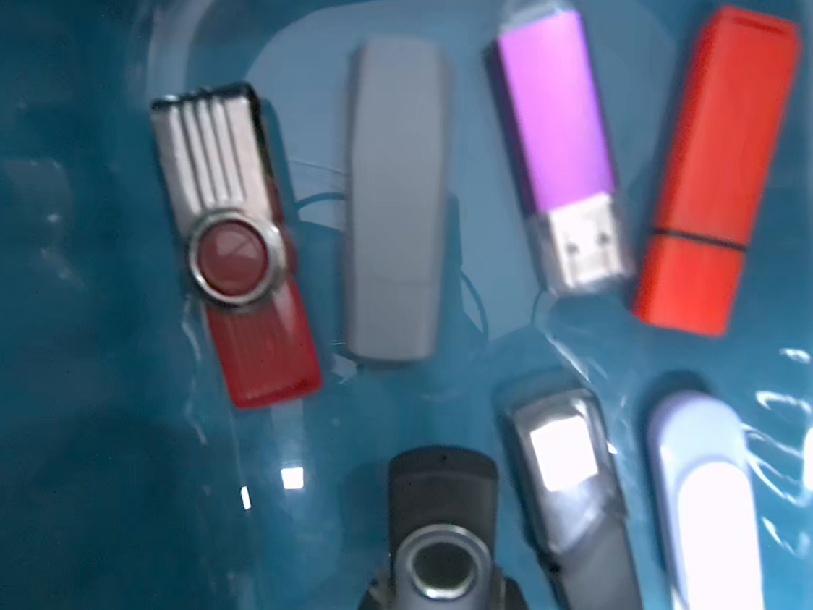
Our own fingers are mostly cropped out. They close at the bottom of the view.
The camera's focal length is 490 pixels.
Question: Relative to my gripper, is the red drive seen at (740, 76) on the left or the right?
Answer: Right.

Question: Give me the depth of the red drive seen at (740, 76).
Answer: ~86mm.

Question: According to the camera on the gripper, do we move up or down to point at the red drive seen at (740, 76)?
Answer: Up.

